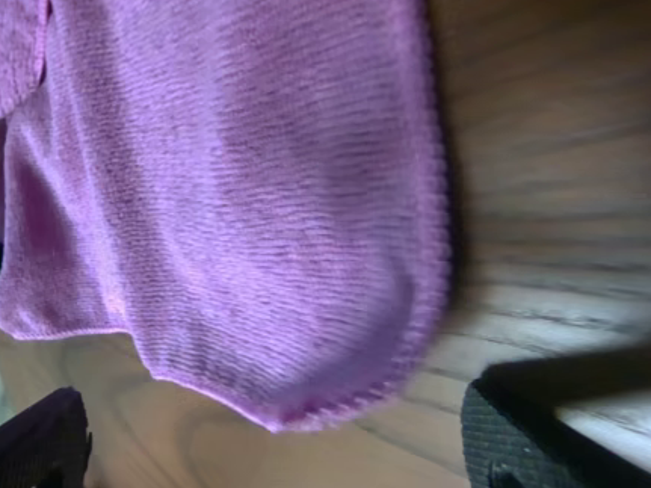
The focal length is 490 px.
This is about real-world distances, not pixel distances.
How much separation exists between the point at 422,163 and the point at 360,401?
0.06 m

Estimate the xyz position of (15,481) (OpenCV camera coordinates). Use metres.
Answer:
(-0.045, 0.034, 0.065)

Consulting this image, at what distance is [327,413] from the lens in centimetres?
12.4

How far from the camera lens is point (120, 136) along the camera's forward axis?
0.534ft

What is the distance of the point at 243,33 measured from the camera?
0.11 m

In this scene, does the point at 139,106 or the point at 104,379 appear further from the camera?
the point at 104,379

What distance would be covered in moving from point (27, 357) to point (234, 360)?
0.46 meters

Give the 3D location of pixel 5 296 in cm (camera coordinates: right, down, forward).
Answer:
(-15.2, 2.5, 21.5)

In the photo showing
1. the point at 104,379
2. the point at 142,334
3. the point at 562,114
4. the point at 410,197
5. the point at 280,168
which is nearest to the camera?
the point at 562,114

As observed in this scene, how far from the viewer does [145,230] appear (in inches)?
6.55

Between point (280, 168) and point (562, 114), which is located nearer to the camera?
point (562, 114)

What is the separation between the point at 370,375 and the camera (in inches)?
4.47

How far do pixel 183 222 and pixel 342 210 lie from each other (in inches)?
2.56

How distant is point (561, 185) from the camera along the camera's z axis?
75mm

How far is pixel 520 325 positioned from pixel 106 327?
185 mm

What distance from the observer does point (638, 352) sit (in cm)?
7.5

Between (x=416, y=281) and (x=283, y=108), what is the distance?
47 millimetres

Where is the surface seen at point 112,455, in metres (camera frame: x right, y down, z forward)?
(-0.151, 0.150, 0.331)

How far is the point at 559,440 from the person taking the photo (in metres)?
0.07

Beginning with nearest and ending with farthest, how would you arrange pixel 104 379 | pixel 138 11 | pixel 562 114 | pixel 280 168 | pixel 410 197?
pixel 562 114, pixel 410 197, pixel 280 168, pixel 138 11, pixel 104 379

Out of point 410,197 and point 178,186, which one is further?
point 178,186

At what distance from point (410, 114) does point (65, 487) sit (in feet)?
0.29

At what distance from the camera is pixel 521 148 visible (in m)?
0.08
